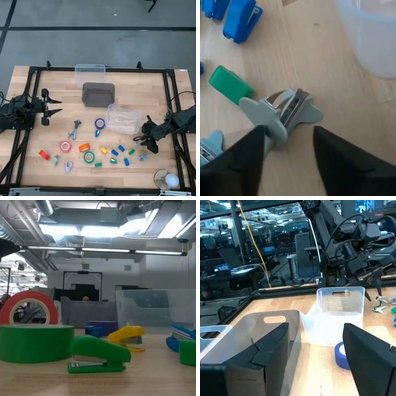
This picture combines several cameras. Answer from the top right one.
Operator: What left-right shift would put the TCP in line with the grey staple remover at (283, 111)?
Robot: left: 0.2in
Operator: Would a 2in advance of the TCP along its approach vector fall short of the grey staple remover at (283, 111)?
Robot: no
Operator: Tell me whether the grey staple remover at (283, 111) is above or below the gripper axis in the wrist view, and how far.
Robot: up: 0.2in
